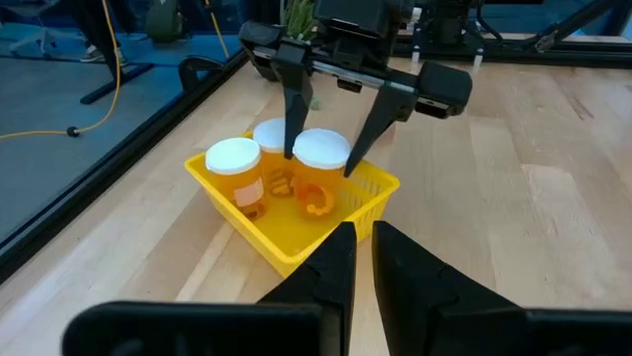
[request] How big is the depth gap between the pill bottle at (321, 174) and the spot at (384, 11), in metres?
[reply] Just about 0.065 m.
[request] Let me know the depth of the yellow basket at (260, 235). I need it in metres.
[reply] 0.232 m from the camera.
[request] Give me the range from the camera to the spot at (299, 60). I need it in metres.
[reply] Around 0.266 m.
